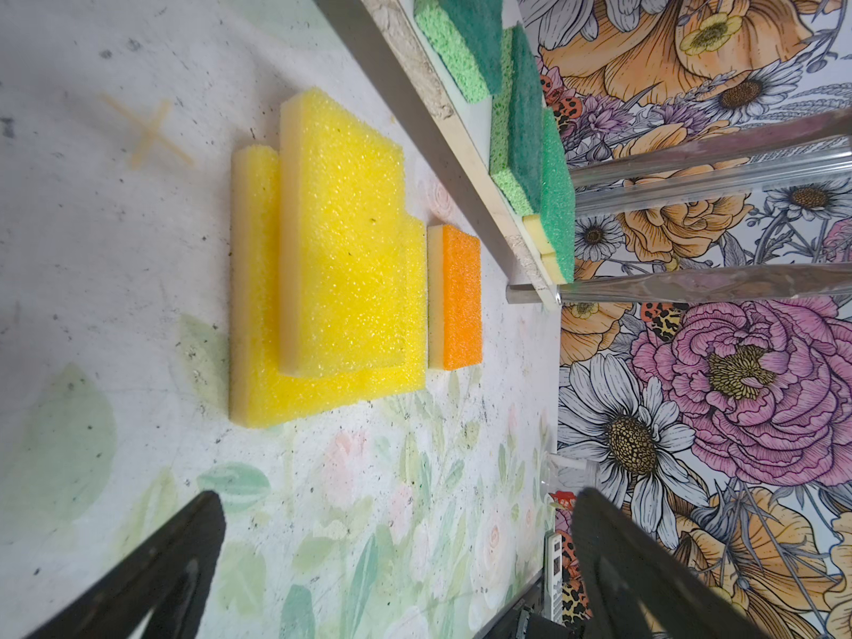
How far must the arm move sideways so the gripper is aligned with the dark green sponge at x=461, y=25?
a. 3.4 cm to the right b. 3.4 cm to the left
a
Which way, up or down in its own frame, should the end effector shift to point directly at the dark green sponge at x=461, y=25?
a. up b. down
a
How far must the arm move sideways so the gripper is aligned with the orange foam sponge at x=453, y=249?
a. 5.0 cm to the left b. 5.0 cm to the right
b
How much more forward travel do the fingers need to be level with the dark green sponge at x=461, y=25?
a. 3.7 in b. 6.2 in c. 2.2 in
b
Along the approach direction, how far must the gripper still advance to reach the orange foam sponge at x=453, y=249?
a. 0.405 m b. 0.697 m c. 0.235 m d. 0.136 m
c
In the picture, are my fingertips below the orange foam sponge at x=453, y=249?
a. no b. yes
b
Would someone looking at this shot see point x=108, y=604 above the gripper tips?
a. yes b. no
b
